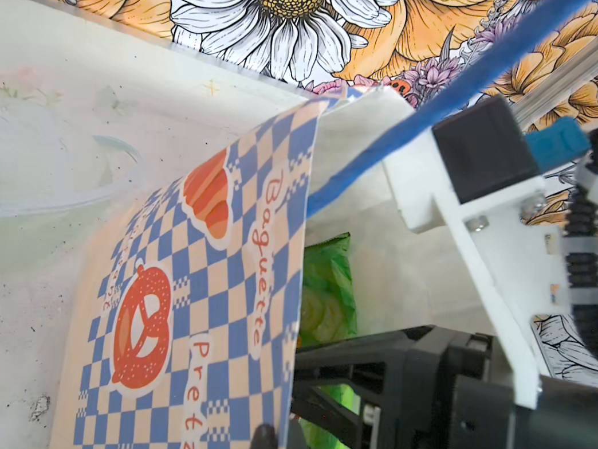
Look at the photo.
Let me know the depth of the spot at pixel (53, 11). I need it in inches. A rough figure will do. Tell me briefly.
Roughly 19 inches from the viewpoint.
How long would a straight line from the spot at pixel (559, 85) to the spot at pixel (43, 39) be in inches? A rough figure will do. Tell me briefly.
Roughly 35 inches.
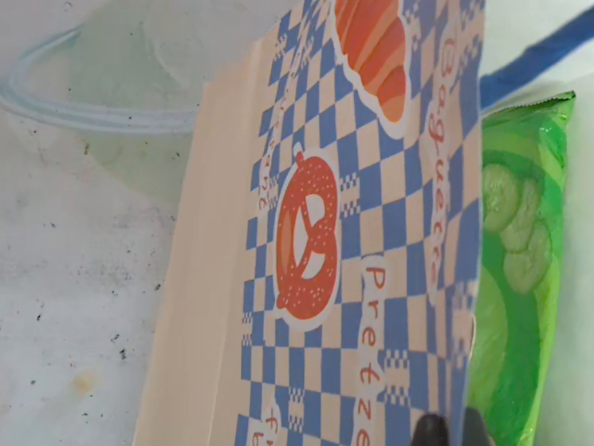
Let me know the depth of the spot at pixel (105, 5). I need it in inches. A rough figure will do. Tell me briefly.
Roughly 18 inches from the viewpoint.
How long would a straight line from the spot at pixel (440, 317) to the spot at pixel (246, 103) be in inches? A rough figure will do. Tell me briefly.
Roughly 6 inches.
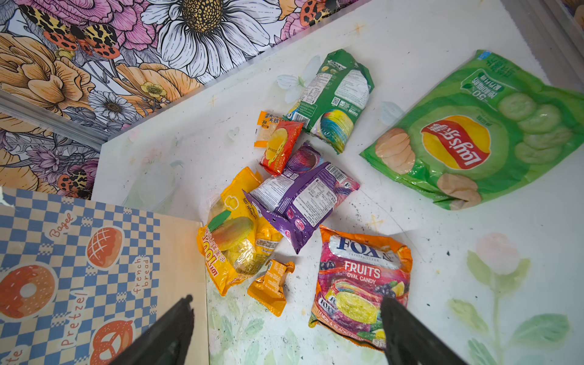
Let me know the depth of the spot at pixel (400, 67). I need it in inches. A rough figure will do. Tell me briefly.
Roughly 14 inches from the viewpoint.
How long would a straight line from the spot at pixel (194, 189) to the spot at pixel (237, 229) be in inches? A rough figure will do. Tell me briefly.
Roughly 8 inches.
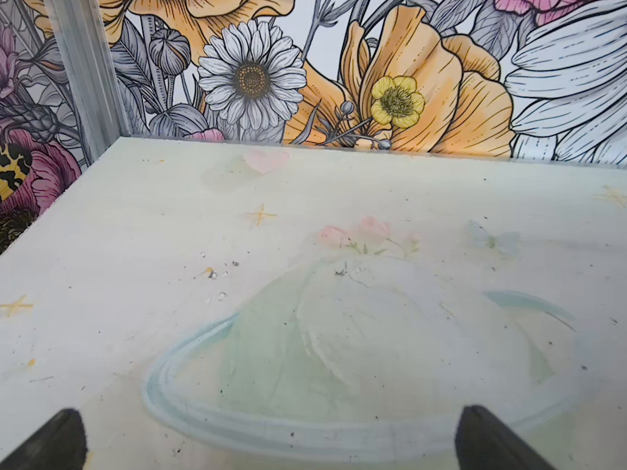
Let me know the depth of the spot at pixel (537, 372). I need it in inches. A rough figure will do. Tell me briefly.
Roughly 10 inches from the viewpoint.
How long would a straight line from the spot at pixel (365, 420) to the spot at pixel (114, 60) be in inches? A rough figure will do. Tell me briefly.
Roughly 18 inches.
